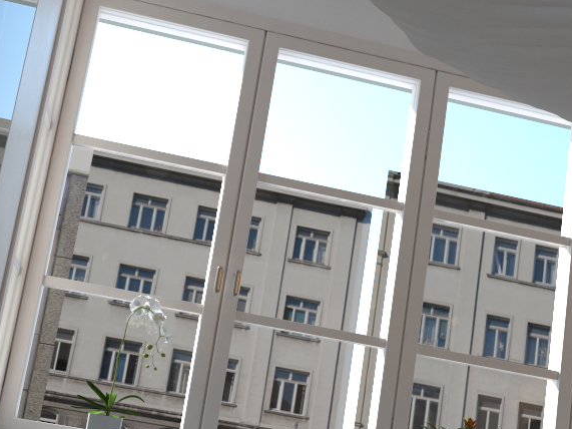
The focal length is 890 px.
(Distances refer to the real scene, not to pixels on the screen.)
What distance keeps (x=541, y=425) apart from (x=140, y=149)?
5052 cm

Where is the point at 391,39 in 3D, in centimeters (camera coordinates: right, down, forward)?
(41, -68, 358)

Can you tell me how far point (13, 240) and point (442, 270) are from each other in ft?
174

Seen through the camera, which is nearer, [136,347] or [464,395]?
[464,395]

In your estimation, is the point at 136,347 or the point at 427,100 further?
the point at 136,347

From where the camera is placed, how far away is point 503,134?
2761cm

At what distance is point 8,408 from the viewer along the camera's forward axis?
2.90 metres

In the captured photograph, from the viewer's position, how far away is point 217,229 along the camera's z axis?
3.22m

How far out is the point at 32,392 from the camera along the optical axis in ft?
187

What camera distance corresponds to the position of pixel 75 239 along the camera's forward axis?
59670mm

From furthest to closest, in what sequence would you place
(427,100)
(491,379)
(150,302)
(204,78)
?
(491,379) → (204,78) → (427,100) → (150,302)

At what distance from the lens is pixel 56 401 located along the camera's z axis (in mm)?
57863

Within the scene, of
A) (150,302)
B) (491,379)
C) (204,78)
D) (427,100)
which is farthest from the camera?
(491,379)

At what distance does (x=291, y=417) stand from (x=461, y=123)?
107 ft

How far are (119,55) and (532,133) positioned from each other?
13.8m

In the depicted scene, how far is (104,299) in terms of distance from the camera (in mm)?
59711

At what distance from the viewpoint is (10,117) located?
7.15 feet

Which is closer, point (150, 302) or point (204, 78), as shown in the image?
point (150, 302)

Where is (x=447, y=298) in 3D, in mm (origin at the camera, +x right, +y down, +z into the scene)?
(9744, 5084, 53859)

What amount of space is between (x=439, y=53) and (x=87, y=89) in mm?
30288

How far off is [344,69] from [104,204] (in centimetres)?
2782

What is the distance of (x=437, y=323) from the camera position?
53612 mm

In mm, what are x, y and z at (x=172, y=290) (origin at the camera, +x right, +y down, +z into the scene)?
(-7672, 5113, 59572)
